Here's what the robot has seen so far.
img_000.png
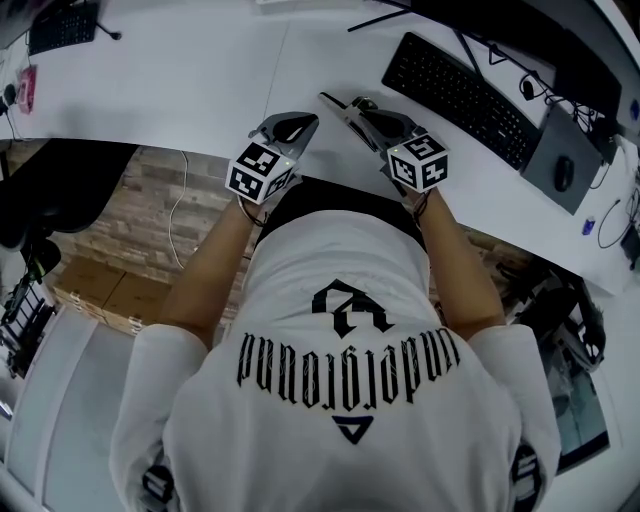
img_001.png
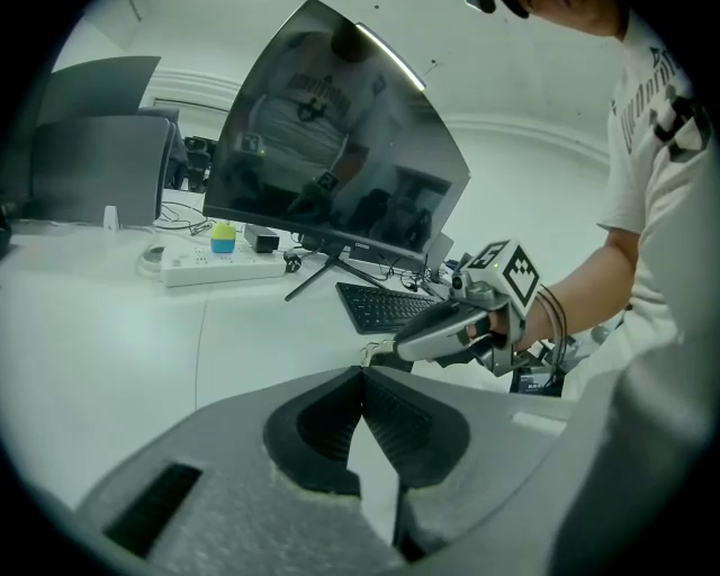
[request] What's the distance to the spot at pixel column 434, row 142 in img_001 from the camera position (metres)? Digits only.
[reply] 0.305
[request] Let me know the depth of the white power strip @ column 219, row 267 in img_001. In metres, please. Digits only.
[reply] 0.227
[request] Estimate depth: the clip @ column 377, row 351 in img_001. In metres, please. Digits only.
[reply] 0.198
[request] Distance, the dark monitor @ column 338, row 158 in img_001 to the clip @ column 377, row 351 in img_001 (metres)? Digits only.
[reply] 0.295
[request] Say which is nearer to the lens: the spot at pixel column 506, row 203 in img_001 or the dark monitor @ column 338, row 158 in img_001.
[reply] dark monitor @ column 338, row 158 in img_001
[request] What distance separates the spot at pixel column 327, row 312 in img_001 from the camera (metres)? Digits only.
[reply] 0.300
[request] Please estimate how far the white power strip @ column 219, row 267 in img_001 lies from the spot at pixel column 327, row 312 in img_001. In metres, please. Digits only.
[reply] 0.198
